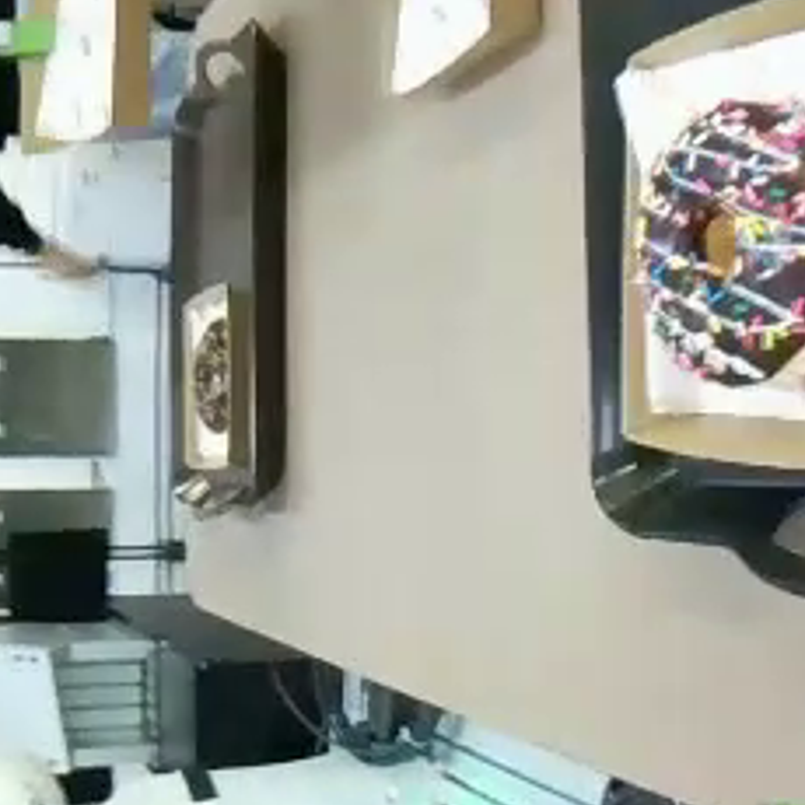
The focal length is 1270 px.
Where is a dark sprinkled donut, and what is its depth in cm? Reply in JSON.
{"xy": [740, 201], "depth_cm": 38.2}
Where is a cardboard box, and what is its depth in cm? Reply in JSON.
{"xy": [85, 92], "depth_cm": 72.9}
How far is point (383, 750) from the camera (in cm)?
110.3
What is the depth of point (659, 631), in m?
0.511
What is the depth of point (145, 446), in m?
4.630
